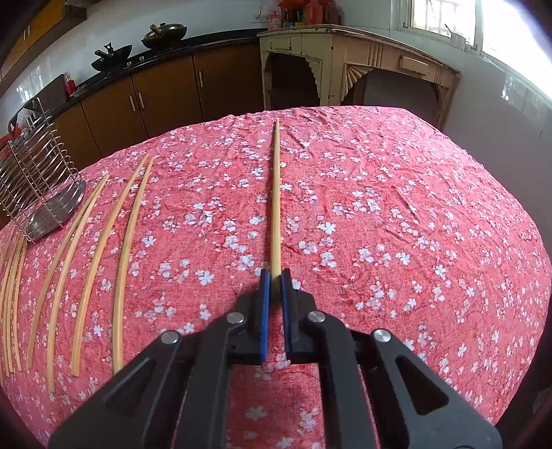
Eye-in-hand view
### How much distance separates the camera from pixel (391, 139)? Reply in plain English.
The camera sees pixel (391, 139) at a depth of 0.256 metres.

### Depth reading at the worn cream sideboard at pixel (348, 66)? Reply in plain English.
Relative to the camera, the worn cream sideboard at pixel (348, 66) sits at a depth of 0.462 metres.

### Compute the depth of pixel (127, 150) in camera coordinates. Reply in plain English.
The range from the camera to pixel (127, 150) is 0.252 metres.

